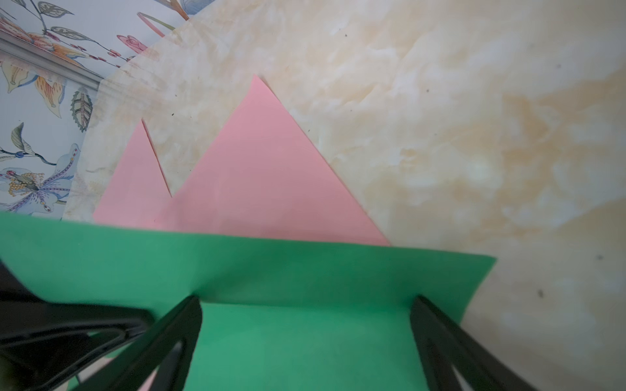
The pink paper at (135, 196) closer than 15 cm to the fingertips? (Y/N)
N
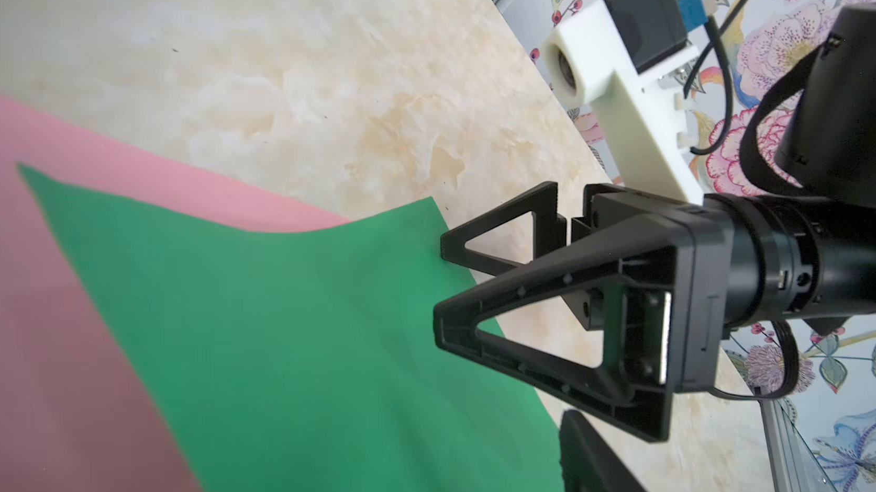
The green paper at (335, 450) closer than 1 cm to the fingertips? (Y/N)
N
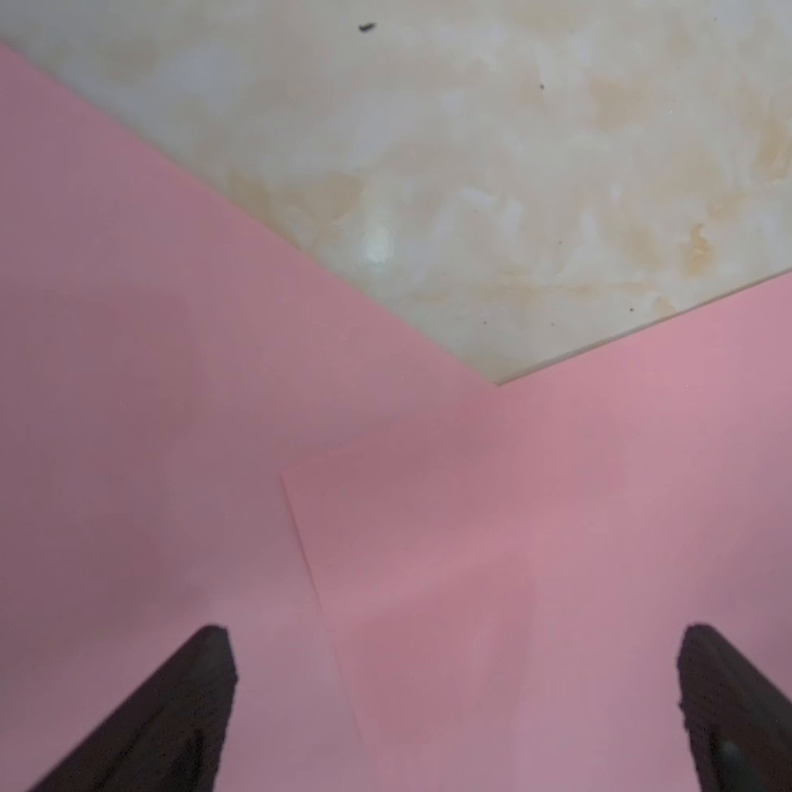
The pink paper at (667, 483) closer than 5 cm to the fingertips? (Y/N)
N
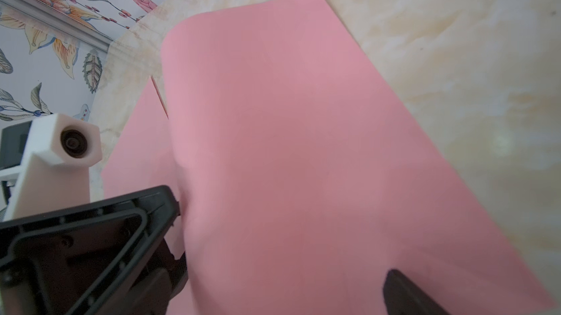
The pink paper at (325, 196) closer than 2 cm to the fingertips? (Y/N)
N
